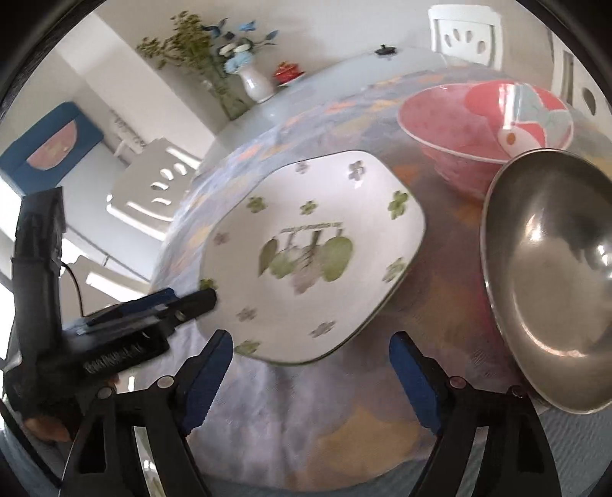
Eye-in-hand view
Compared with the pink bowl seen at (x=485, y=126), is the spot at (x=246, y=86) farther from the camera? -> Yes.
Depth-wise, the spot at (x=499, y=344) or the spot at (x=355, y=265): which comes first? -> Looking at the spot at (x=499, y=344) and the spot at (x=355, y=265), what sits nearer the lens is the spot at (x=499, y=344).
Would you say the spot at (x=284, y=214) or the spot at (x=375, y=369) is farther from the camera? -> Of the spot at (x=284, y=214) and the spot at (x=375, y=369), the camera is farther from the spot at (x=284, y=214).
